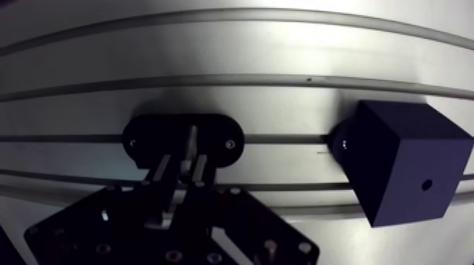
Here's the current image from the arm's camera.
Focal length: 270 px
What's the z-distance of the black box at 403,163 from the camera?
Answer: ~14.7 cm
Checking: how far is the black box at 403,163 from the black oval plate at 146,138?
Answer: ~19.2 cm
